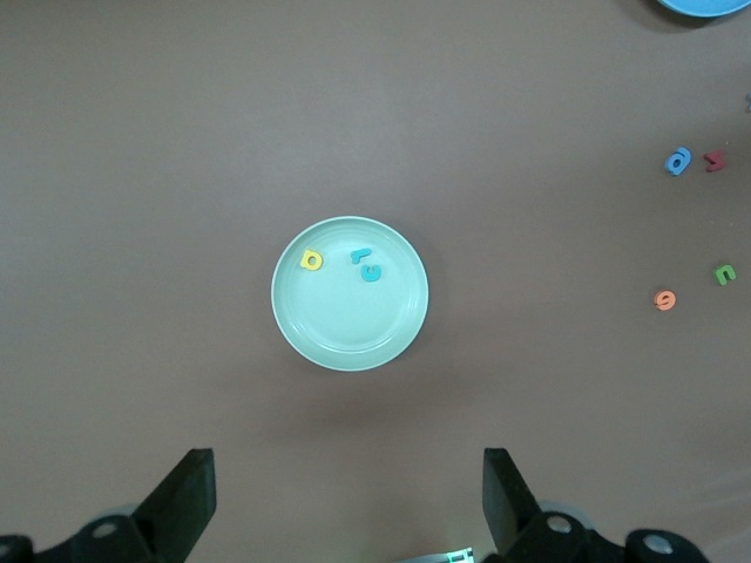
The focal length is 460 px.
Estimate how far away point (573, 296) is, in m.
0.613
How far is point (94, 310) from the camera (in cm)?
59.0
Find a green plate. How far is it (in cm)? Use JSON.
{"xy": [350, 316], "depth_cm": 59.9}
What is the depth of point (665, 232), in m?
0.606
